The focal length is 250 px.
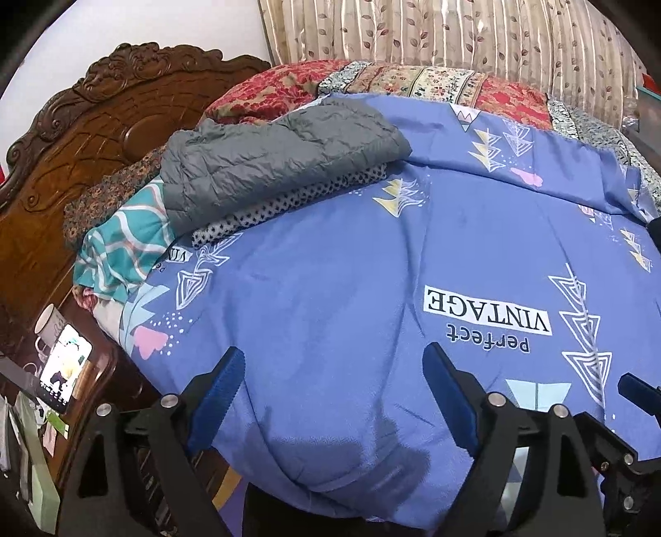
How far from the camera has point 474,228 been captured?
0.353 meters

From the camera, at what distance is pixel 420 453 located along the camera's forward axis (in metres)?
0.166

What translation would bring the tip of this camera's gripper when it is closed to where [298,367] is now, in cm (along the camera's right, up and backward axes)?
(-3.3, -5.4, -11.7)

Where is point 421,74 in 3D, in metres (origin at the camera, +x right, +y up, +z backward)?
(0.271, 0.620, -0.537)

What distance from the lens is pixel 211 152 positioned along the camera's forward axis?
385 mm

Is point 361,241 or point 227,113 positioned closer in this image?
point 361,241

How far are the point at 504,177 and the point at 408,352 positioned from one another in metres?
0.482

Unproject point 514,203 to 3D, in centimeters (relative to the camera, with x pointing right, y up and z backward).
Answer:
(36.4, 15.3, -38.9)

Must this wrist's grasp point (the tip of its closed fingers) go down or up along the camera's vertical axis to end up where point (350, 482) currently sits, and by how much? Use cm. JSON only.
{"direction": "down", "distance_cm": 13.4}

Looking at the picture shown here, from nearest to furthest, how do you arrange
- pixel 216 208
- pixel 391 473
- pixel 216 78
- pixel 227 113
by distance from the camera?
pixel 391 473 → pixel 216 208 → pixel 227 113 → pixel 216 78

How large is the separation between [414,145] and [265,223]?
0.389m

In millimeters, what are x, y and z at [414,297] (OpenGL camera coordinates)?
(93, -19, -274)

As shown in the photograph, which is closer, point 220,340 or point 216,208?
point 220,340

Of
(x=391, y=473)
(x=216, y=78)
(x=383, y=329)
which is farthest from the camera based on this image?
(x=216, y=78)

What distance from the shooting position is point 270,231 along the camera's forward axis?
43.3 centimetres

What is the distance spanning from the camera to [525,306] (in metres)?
0.245

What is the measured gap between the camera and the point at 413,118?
0.527 meters

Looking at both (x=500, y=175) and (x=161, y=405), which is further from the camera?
(x=500, y=175)

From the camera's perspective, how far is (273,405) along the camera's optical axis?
22.2 centimetres

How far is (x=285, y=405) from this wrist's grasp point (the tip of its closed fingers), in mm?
131

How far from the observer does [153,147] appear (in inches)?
25.73

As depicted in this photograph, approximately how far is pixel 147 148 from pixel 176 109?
8.31 inches

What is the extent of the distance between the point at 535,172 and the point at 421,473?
0.644 meters

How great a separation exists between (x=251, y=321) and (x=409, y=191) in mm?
358

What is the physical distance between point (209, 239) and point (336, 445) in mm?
406

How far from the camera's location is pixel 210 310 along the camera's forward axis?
31.2 cm

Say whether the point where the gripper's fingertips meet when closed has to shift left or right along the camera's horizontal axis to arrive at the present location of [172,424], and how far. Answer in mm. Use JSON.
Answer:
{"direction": "left", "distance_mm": 48}
